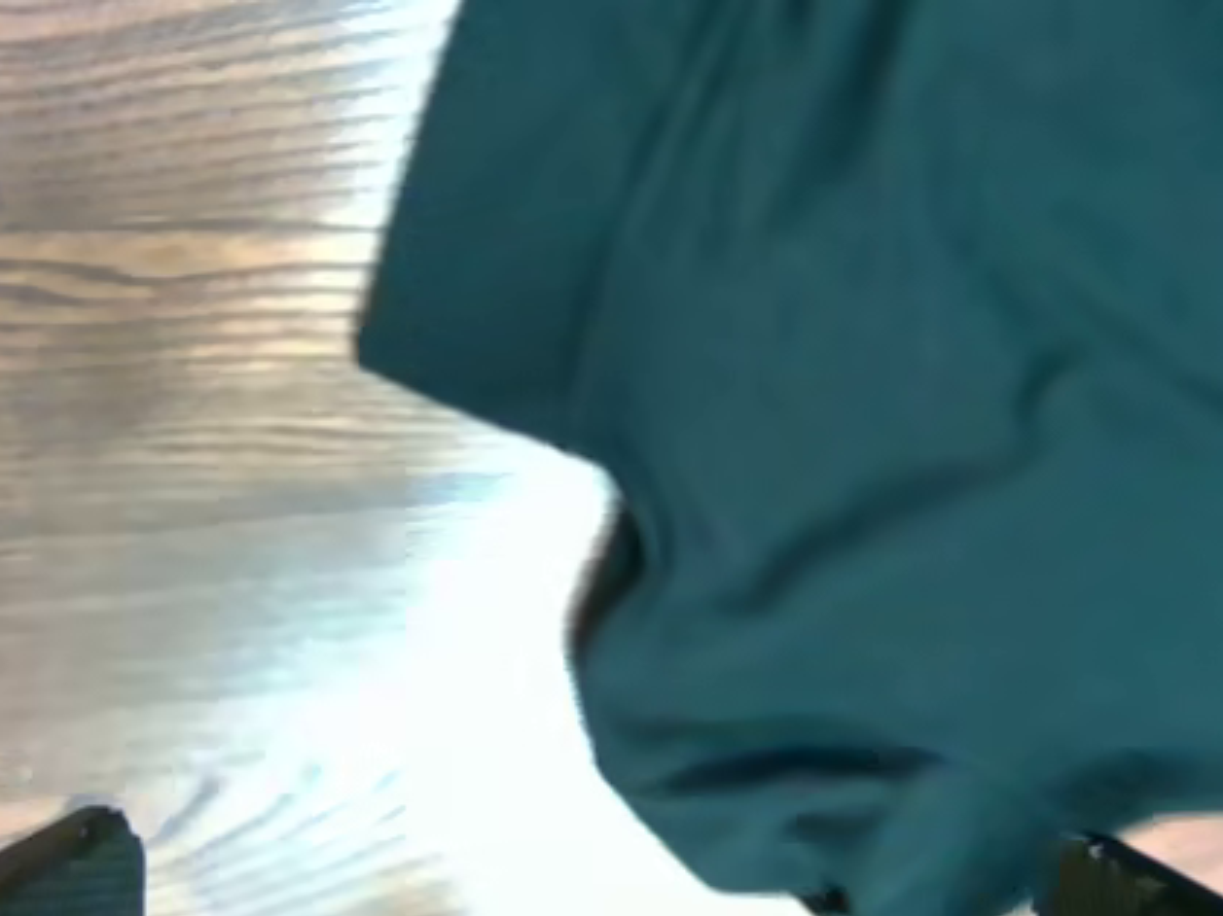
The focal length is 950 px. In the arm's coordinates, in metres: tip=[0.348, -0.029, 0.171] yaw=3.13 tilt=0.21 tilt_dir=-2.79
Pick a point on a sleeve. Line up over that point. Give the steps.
Sleeve: pixel (976, 439)
Where the gripper would land: (463, 407)
Error right in the image ~ 0.158 m
Error up in the image ~ -0.017 m
Image right, in the arm's axes = (cos(yaw), sin(yaw)) = (cos(3.13), sin(3.13)) = (-1.000, 0.012)
Image up, in the arm's axes = (-sin(yaw), cos(yaw)) = (-0.012, -1.000)
Move = error right * image right + error up * image up = 0.158 * (-1.000, 0.012) + (-0.017) * (-0.012, -1.000) = (-0.158, 0.019) m
Target = tip + move = (0.348, -0.029) + (-0.158, 0.019) = (0.190, -0.010) m
Length of the move = sqrt((-0.158)**2 + 0.019**2) = 0.159 m
Already lined up (within 0.02 m)? 0.159 >= 0.02, so no
